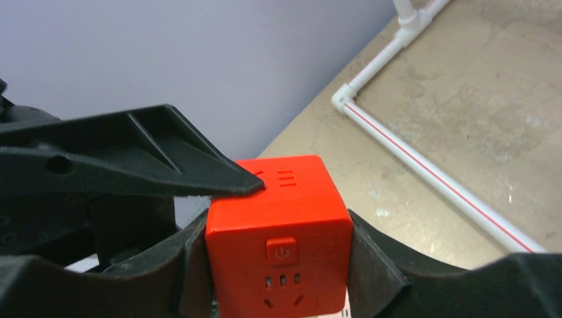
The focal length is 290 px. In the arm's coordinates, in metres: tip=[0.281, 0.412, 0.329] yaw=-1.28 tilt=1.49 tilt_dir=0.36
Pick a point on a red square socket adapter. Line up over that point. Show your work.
Red square socket adapter: pixel (280, 232)
Where the gripper would land: (282, 214)
Gap right in the image ~ 0.021 m
Gap up in the image ~ -0.025 m
Image right, in the arm's axes = (cos(yaw), sin(yaw)) = (cos(-1.28), sin(-1.28)) = (0.287, -0.958)
Image up, in the arm's axes = (-sin(yaw), cos(yaw)) = (0.958, 0.287)
Move = gap right * image right + gap up * image up = 0.021 * (0.287, -0.958) + (-0.025) * (0.958, 0.287) = (-0.018, -0.027) m
New position = tip + move = (0.281, 0.412) + (-0.018, -0.027) = (0.263, 0.385) m
Length of the move = sqrt((-0.018)**2 + (-0.027)**2) = 0.032 m
Lined up before the move (within 0.02 m)? 0.032 >= 0.02, so no
